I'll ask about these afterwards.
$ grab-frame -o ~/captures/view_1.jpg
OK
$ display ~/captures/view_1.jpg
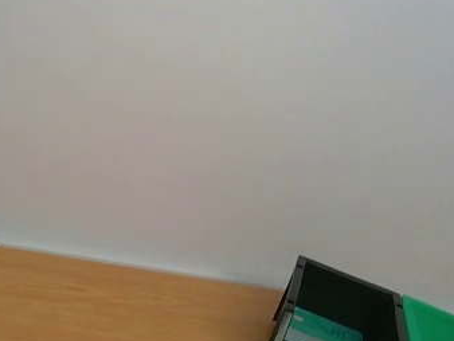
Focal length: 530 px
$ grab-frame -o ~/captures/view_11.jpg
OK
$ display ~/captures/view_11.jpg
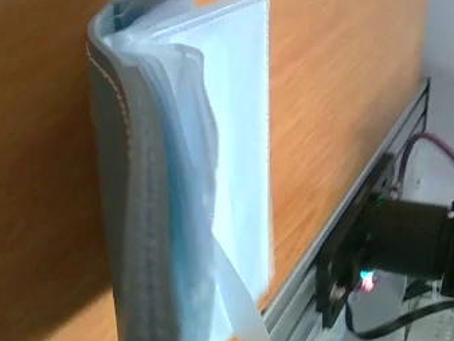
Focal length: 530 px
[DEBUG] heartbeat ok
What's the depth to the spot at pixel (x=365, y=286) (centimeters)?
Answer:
49.6 cm.
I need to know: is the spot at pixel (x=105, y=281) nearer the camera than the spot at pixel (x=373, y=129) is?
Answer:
Yes.
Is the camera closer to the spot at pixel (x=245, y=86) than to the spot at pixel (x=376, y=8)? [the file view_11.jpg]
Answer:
Yes.
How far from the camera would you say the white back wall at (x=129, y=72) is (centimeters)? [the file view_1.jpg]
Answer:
58.5 cm.
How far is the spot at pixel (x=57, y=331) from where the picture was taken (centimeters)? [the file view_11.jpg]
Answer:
15.1 cm.
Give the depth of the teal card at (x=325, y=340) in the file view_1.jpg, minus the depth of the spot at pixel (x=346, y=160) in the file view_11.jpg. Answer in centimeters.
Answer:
16.8 cm.
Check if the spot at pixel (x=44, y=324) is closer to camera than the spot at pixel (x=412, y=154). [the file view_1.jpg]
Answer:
Yes.
